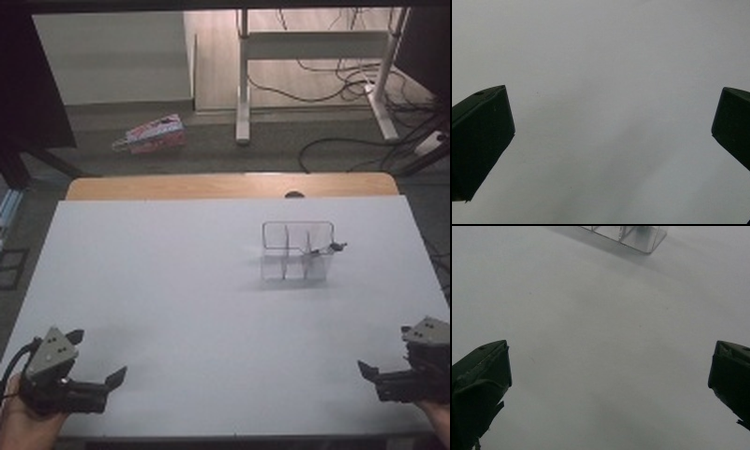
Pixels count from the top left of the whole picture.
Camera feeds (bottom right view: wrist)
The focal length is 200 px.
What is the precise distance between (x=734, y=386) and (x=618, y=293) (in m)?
0.16

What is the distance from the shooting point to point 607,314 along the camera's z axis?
20.2cm

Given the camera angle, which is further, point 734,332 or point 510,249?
point 510,249

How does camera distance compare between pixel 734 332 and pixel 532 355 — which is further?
pixel 734 332

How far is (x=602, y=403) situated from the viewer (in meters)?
0.16

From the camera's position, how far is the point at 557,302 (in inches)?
8.15

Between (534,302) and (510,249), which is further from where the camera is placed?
(510,249)

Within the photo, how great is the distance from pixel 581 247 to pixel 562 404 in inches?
7.58

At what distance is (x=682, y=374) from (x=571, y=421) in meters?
0.10

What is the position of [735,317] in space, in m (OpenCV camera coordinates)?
(0.134, -0.020, 0.209)

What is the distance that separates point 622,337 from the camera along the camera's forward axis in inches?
7.48

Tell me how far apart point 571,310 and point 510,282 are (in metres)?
0.08

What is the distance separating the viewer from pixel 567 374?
0.17 m

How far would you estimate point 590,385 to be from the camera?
6.49 inches

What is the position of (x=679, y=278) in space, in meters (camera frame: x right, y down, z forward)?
(0.088, -0.067, 0.233)

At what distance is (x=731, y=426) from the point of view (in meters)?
0.15

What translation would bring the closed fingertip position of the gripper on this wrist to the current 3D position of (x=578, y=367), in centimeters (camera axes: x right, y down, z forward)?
(-2.2, 1.7, 6.0)

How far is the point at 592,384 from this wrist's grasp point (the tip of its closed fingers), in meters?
0.06

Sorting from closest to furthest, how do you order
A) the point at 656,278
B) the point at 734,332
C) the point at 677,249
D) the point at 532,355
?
the point at 532,355 < the point at 734,332 < the point at 656,278 < the point at 677,249

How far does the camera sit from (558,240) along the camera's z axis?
258mm

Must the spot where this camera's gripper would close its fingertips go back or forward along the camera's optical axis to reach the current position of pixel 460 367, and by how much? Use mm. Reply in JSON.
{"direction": "back", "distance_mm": 49}

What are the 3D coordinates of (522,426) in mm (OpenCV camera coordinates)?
(-58, 66, 146)

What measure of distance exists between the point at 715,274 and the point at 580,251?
16.2 centimetres

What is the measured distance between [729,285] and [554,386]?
0.707ft

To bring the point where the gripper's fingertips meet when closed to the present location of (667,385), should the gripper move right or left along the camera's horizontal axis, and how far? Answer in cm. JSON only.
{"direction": "right", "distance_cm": 5.2}

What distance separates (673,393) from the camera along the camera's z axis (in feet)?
0.54

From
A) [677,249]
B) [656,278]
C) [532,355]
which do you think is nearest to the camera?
[532,355]
